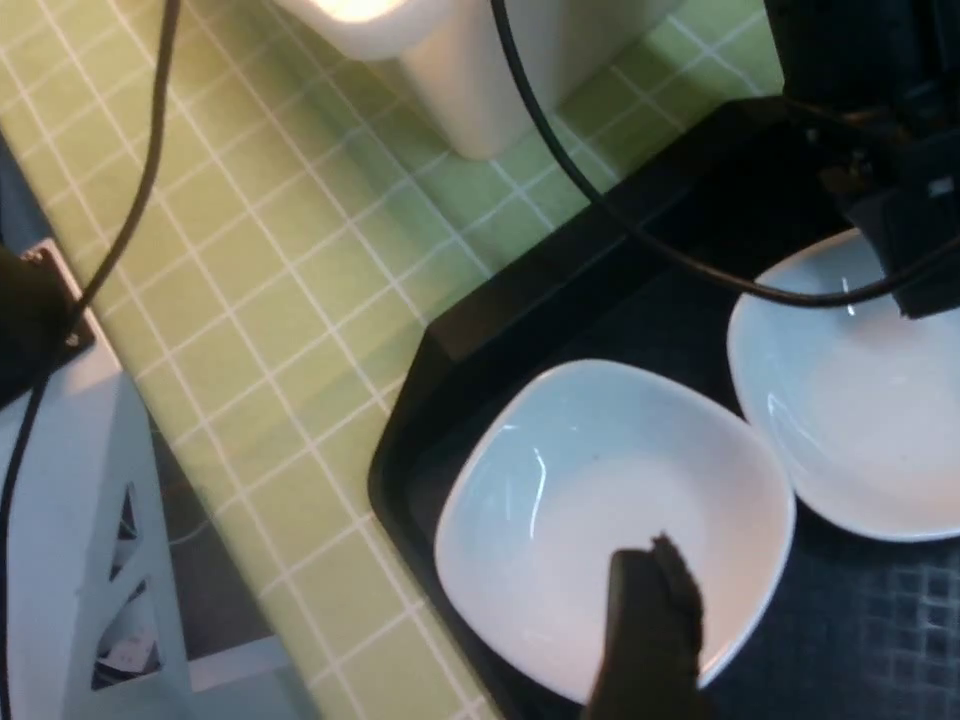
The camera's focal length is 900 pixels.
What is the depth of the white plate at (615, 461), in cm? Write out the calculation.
Real span ≈ 12.8 cm
Edges: (528, 675), (702, 396)
Span in the image = √((702 - 528)² + (675 - 396)²) = 329 px
Distance from the camera = focal length × real span / span in the image = 900 × 12.8 / 329 = 35.0 cm
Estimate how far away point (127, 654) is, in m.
0.571
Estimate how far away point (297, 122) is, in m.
0.516
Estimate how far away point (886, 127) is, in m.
0.300
